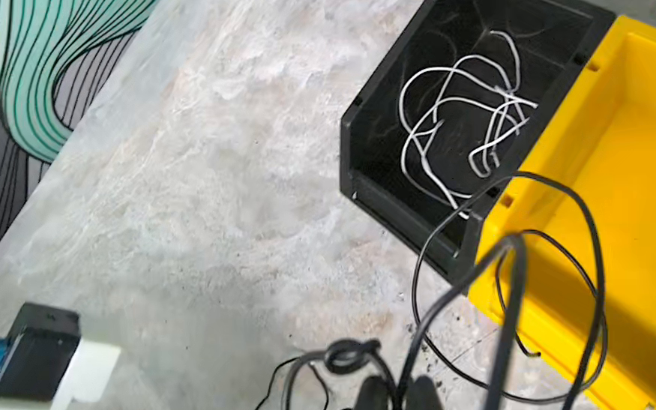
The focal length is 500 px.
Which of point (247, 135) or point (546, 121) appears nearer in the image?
point (546, 121)

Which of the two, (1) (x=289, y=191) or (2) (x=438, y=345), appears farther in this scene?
(1) (x=289, y=191)

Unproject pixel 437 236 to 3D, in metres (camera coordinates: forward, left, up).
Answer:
(0.325, -0.072, -0.017)

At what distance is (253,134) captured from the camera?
0.487 metres

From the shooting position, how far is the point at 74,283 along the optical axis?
546 millimetres

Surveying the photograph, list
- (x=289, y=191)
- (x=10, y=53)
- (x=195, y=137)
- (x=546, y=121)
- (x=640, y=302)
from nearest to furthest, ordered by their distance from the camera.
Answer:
(x=546, y=121) < (x=640, y=302) < (x=289, y=191) < (x=195, y=137) < (x=10, y=53)

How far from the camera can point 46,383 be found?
267 millimetres

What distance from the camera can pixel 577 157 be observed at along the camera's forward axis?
303mm

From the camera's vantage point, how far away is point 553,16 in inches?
11.75

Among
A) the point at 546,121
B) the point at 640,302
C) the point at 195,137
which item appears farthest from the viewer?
the point at 195,137

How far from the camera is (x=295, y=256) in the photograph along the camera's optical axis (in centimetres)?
42.8

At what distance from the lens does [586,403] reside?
0.989 ft

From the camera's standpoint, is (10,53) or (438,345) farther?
(10,53)

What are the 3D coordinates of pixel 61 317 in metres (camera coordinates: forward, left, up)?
(0.278, 0.127, -0.048)

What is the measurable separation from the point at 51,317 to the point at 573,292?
0.288 meters

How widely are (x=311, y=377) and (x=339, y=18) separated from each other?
294 millimetres

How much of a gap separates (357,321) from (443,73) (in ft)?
0.614

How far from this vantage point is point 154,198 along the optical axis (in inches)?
20.72

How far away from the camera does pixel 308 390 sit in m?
0.394

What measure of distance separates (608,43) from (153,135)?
17.57 inches

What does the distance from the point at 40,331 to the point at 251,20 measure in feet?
1.181

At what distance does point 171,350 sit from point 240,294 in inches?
2.91

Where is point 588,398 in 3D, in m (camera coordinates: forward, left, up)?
(0.276, -0.141, -0.096)
